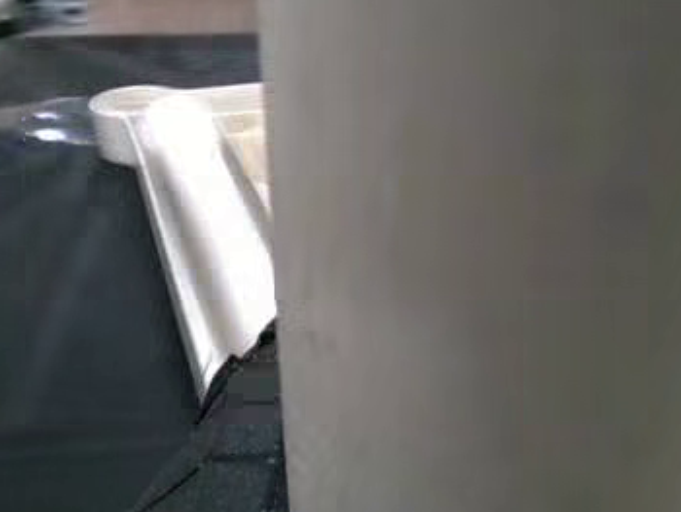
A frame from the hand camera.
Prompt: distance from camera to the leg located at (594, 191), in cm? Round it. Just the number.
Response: 5

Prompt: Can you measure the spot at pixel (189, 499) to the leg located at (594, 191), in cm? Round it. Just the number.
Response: 4

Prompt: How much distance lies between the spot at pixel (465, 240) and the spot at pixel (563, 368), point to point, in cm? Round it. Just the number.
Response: 1

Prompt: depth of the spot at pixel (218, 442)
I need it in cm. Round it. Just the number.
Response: 7

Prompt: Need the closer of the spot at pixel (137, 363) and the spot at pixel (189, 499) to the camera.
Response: spot at pixel (189, 499)

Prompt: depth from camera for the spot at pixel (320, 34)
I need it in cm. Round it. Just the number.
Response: 5

